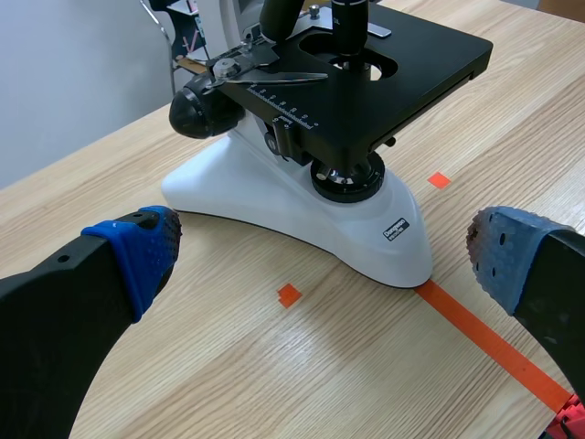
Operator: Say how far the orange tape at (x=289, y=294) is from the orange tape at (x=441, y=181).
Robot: about 21.3 cm
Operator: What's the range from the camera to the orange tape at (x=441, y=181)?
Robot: about 40.2 cm
